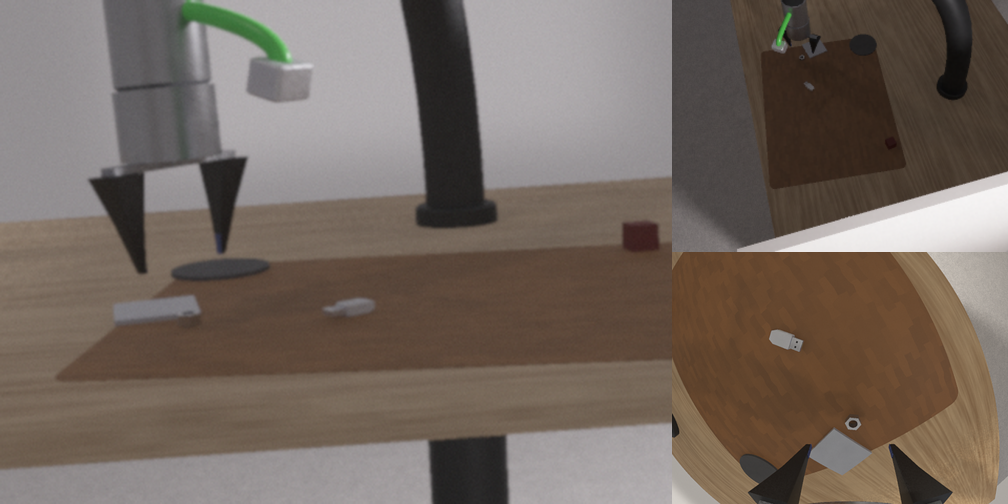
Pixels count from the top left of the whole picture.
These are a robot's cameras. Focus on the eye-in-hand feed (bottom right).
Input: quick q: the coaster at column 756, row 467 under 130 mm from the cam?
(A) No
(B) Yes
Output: A
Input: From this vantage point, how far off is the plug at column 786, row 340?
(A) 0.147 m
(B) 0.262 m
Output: A
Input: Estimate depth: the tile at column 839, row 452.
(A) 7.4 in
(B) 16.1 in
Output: A
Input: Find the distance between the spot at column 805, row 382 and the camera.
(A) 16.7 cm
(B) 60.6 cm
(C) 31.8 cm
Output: A
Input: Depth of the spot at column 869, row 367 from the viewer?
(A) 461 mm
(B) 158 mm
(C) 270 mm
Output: B
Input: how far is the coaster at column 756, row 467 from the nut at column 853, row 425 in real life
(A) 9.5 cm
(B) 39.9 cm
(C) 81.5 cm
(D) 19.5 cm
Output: D
